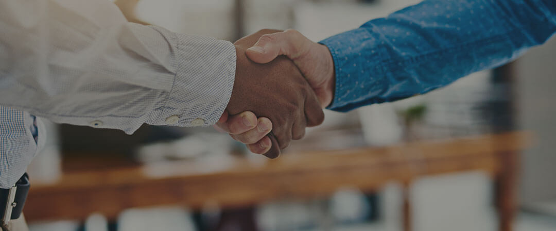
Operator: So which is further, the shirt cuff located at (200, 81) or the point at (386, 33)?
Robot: The point at (386, 33) is farther.
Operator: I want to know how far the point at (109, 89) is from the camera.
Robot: It's 59.0 centimetres away.
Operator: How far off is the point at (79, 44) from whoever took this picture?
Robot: About 57.0 centimetres from the camera.
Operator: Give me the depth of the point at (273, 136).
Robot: Roughly 75.4 centimetres from the viewpoint.
